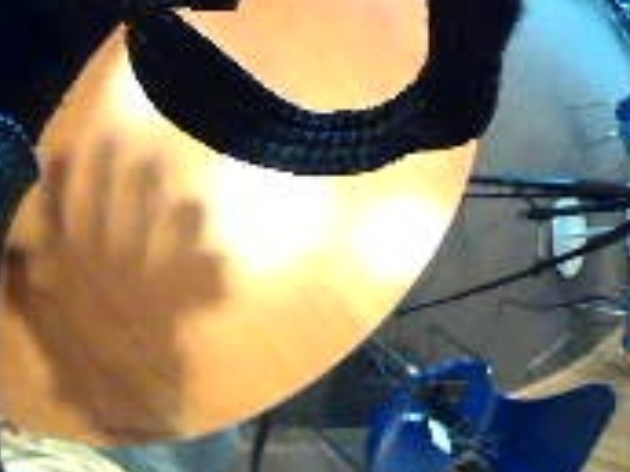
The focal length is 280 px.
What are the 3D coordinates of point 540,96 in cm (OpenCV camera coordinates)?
(155.6, -98.9, 142.4)

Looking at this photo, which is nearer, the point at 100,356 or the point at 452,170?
the point at 100,356

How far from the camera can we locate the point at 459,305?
1.284 meters

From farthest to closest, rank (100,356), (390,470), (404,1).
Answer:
(390,470) > (404,1) > (100,356)

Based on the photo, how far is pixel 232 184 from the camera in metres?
0.211

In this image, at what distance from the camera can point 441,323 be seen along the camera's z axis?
49.70 inches

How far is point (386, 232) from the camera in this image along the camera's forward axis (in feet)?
0.827

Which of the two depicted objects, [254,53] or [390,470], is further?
[390,470]

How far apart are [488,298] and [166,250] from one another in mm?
1591

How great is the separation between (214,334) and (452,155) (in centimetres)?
29.3

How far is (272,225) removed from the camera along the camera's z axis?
22.1 centimetres

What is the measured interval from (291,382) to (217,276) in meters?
0.113

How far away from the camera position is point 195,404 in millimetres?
201

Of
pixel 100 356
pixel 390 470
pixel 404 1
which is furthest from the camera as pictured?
pixel 390 470

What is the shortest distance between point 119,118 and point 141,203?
0.074 meters

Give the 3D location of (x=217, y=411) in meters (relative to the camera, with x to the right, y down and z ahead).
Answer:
(-0.085, 0.151, 0.206)

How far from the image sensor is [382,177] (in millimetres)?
249

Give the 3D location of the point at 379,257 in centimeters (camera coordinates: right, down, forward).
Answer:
(5.9, 2.0, 25.0)

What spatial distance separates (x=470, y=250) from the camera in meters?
1.272

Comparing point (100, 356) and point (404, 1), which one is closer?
point (100, 356)

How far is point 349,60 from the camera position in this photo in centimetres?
24.1

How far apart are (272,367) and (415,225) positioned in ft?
0.618

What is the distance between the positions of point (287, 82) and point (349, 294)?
0.645 feet
